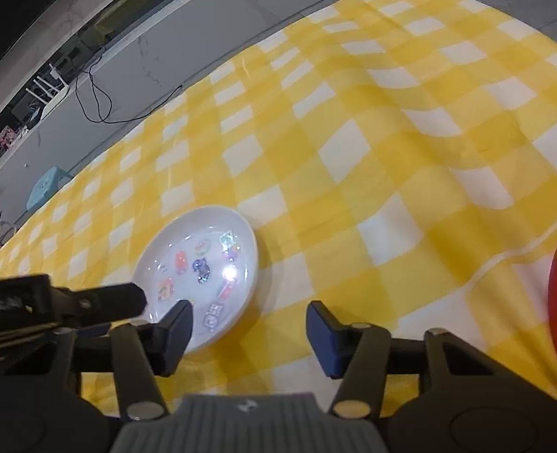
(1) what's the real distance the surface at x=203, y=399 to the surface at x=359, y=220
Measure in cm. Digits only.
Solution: 14.3
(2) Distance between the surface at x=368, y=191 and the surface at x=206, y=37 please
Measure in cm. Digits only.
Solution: 143.8
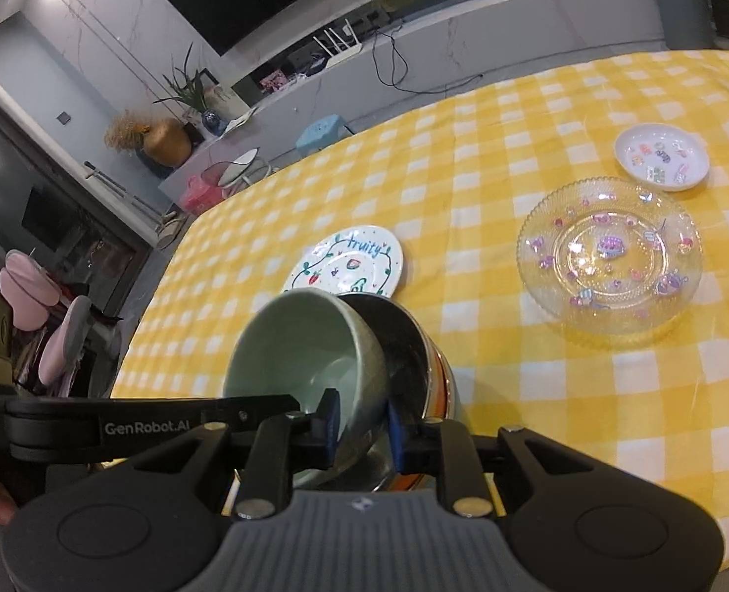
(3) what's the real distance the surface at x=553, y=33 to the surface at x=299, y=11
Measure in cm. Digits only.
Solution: 121.4
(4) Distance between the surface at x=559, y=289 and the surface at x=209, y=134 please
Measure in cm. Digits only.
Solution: 244.3
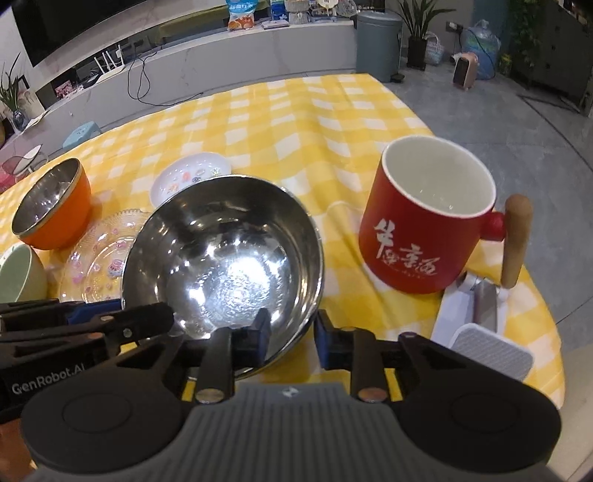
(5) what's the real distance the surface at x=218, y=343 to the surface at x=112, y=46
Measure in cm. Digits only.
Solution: 202.4
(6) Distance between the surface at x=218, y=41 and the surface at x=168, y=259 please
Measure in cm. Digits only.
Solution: 155.2
